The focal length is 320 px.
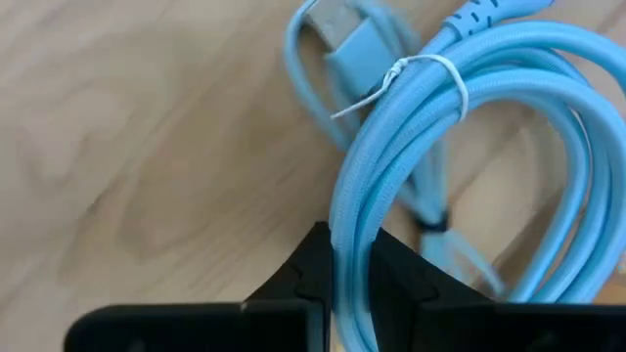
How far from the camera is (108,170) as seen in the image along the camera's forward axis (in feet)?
0.289

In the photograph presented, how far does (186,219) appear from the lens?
0.099m

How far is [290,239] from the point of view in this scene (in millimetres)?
111

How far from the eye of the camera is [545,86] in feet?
0.320

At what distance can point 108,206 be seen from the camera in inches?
3.59

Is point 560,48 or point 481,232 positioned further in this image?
point 481,232

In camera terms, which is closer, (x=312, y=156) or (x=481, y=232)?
(x=312, y=156)

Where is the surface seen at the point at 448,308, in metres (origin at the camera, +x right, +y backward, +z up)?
(0.021, -0.050, -0.020)

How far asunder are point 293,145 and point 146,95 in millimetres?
43

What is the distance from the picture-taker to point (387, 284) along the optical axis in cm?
7.7

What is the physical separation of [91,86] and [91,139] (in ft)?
0.046

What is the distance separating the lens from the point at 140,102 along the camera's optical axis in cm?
8.5

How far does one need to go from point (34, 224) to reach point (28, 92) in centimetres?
3.6

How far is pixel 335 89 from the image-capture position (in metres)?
0.097

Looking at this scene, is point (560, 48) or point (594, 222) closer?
point (560, 48)

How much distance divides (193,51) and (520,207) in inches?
5.61

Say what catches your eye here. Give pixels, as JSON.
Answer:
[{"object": "coiled light-blue braided USB cable", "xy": [460, 147]}, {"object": "thin white twist tie", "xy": [399, 65]}]

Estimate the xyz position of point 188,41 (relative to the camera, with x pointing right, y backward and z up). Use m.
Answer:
(-0.034, -0.083, 0.036)
